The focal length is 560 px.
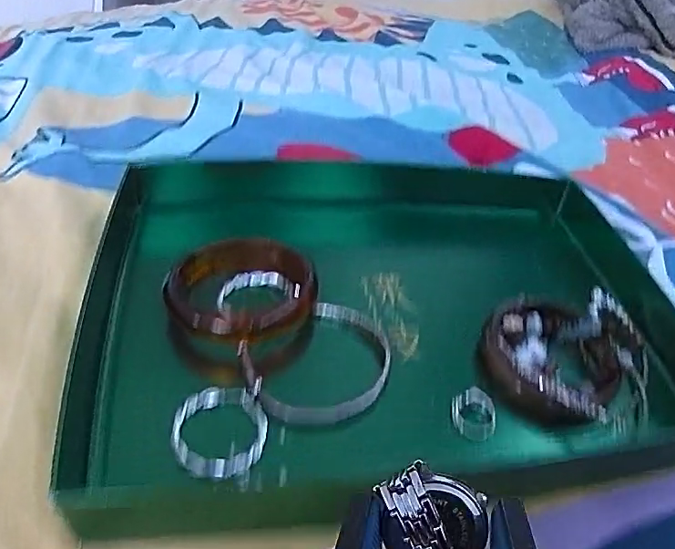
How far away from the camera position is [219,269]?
0.289m

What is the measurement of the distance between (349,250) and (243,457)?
0.492ft

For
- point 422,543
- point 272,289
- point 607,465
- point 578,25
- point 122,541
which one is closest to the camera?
point 422,543

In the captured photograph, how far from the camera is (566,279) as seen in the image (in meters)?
0.332

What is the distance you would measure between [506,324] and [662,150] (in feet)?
1.157

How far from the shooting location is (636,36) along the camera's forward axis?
0.683 metres

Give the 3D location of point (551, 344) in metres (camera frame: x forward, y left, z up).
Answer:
(0.273, -0.110, -0.035)

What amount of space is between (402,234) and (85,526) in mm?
246

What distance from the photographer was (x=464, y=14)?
1.000 metres

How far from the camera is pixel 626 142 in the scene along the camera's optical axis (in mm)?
514

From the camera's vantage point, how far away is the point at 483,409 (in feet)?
0.788

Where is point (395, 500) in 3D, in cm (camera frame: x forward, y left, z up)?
(11.0, -1.1, -4.7)

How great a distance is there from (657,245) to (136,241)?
334mm

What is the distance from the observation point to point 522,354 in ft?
0.840

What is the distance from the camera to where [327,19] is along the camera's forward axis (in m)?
0.818

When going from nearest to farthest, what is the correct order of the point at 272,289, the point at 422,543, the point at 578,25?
1. the point at 422,543
2. the point at 272,289
3. the point at 578,25

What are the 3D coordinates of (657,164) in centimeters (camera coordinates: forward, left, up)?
(46.8, -29.8, 11.6)

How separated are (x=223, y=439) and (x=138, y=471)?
0.037m

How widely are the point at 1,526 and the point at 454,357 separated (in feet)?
0.717

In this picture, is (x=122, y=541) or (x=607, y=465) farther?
(x=607, y=465)

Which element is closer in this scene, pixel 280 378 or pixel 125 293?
pixel 280 378

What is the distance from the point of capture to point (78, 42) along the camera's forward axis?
0.656 metres
